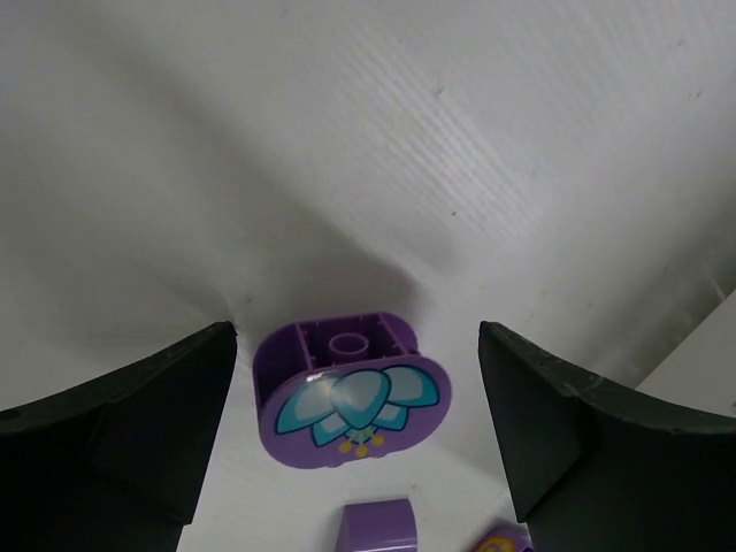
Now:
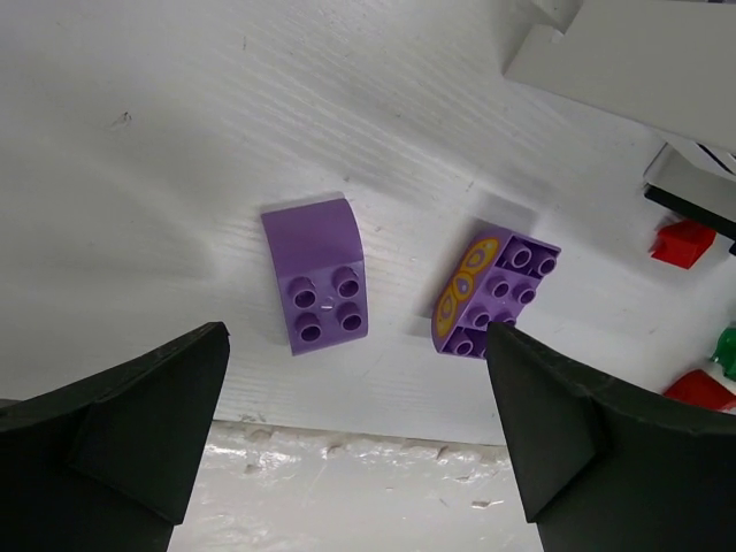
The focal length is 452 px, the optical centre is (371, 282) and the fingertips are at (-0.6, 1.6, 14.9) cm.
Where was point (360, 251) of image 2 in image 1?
[414, 539]
